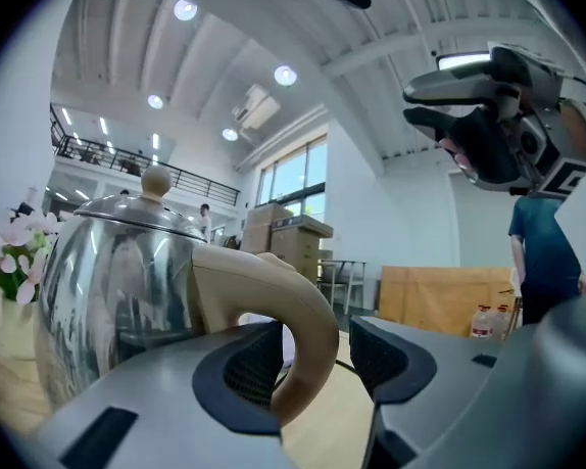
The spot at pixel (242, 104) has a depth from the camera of 3.91 m.
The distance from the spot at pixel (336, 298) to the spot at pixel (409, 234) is 1.65 m.
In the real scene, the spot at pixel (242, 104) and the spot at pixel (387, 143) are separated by 4.39 m, point to point.
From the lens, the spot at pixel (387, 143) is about 2.14 m away.
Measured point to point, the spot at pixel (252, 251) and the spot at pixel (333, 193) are 2.11 m apart.
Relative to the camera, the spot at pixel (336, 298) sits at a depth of 2.50 m.
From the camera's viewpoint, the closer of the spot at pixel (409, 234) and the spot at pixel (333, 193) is the spot at pixel (409, 234).
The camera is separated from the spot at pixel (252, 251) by 2.39 m.
